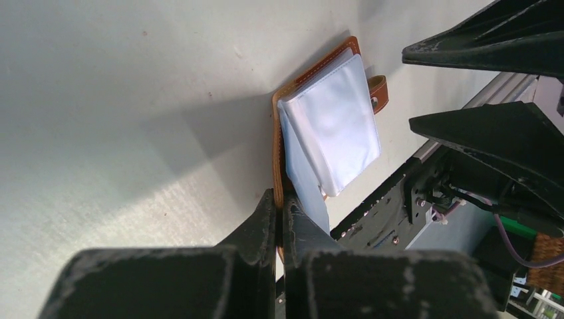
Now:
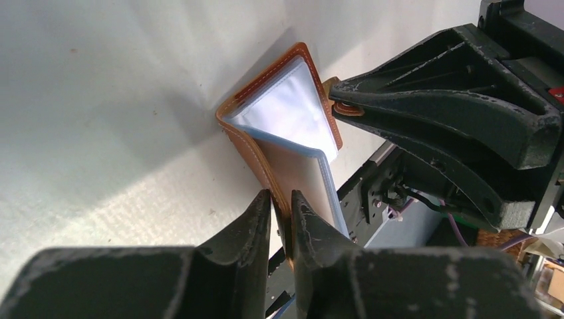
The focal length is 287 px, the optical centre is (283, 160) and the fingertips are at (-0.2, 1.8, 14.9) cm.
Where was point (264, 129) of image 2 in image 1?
[315, 117]
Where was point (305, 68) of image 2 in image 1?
[359, 60]
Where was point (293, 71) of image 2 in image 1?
[347, 62]
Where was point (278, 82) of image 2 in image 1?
[332, 71]
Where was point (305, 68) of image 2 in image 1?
[359, 60]
